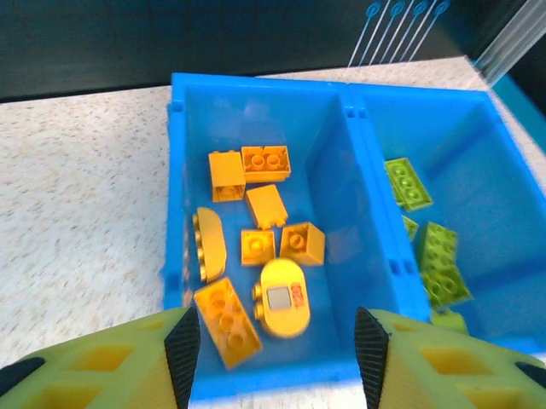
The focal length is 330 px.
camera depth of point column 102, row 204: 12.7 inches
point column 182, row 106 camera distance: 10.0 inches
point column 45, row 31 camera depth: 12.5 inches
3D dist point column 17, row 232 to point column 476, row 244: 17.4 inches
closer to camera (point column 476, row 244 vs point column 479, row 42): Point column 476, row 244
range to point column 429, row 105: 12.7 inches
